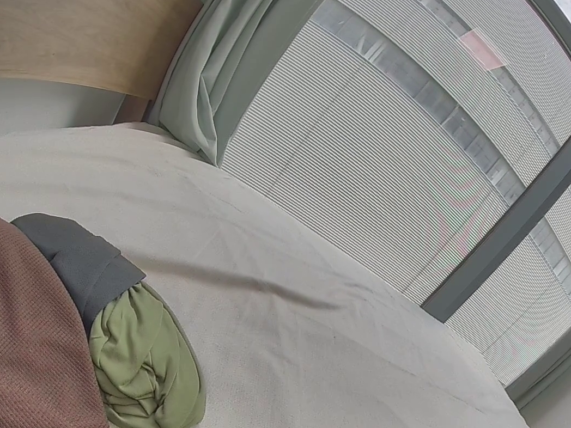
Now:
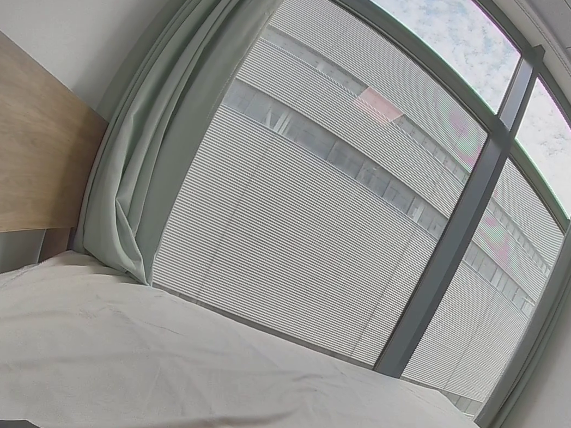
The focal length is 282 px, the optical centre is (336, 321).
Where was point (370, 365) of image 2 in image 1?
[419, 302]
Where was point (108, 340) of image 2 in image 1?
[172, 195]
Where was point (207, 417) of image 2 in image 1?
[257, 283]
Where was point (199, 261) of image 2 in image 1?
[272, 157]
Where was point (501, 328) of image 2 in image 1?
[552, 313]
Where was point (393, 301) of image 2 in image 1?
[454, 250]
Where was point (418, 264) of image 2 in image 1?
[489, 220]
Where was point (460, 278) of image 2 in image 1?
[523, 253]
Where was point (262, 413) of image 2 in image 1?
[310, 301]
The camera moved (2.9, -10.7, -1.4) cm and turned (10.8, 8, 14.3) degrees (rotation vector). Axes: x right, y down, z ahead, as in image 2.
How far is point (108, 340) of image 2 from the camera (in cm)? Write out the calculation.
In image 1: (172, 195)
Lens distortion: too large to triangulate
Depth ≈ 49.6 cm
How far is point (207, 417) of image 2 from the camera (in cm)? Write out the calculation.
In image 1: (257, 283)
Lens distortion: too large to triangulate
Depth ≈ 46.3 cm
